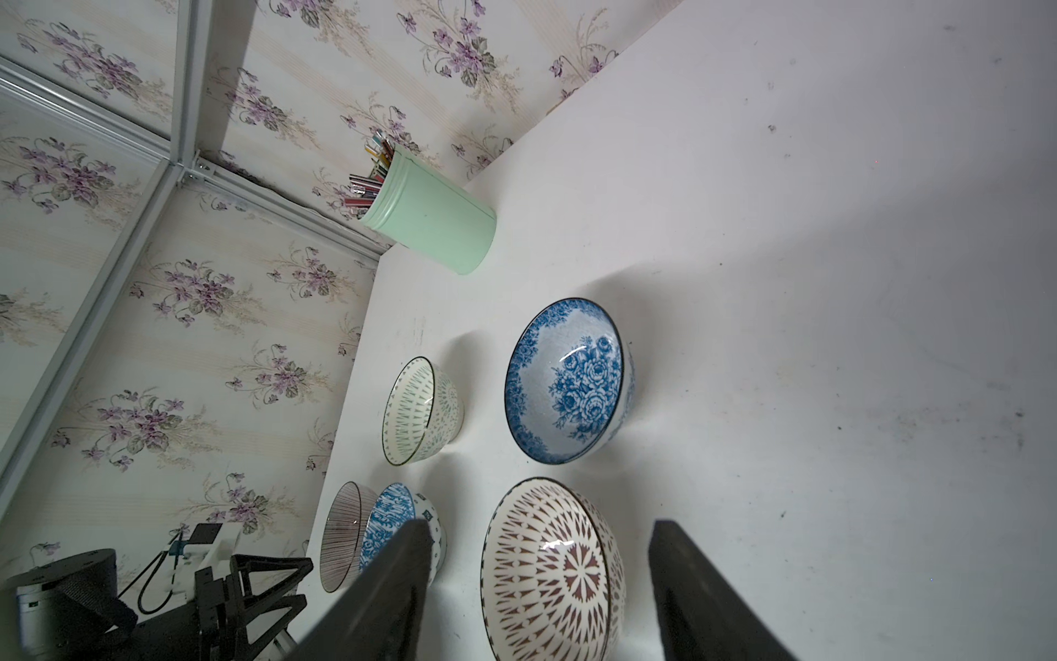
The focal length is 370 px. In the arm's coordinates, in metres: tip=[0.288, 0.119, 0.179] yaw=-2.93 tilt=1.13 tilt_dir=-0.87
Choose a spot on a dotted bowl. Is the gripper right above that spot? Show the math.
Dotted bowl: at (550, 571)
Where the gripper would land: (754, 535)
Offset right in the picture ~ -0.136 m
Offset up in the picture ~ -0.025 m
Picture right, in the arm's axes = (cos(yaw), sin(yaw)) = (cos(-2.93), sin(-2.93)) = (-0.978, -0.210)
Picture up, in the arm's axes = (-sin(yaw), cos(yaw)) = (0.210, -0.978)
Move = offset right * picture right + offset up * picture up = -0.136 * (-0.978, -0.210) + (-0.025) * (0.210, -0.978) = (0.128, 0.053) m
Goal = tip + move = (0.288, 0.119) + (0.128, 0.053) = (0.416, 0.172) m
Length of the move = sqrt(0.128**2 + 0.053**2) = 0.139 m
Lined up (within 0.02 m)? 0.139 >= 0.02, so no
